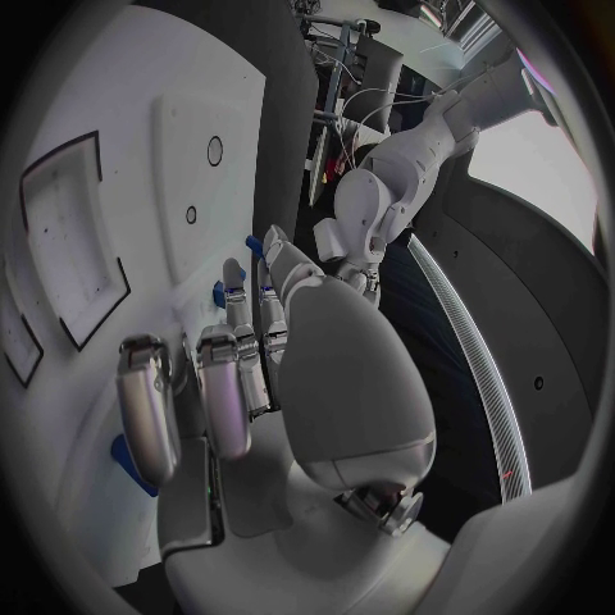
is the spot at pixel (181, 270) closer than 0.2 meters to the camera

yes

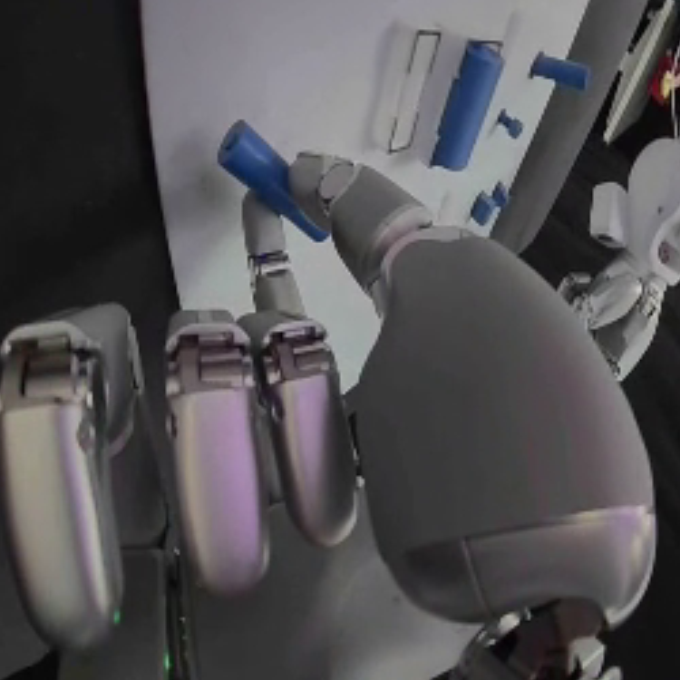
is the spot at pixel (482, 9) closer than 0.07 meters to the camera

no

